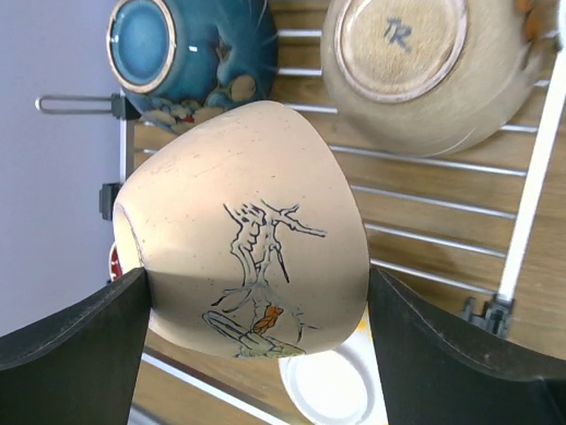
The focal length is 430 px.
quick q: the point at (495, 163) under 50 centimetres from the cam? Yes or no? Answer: yes
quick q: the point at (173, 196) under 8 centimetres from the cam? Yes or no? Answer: no
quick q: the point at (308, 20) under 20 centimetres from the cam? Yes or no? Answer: no
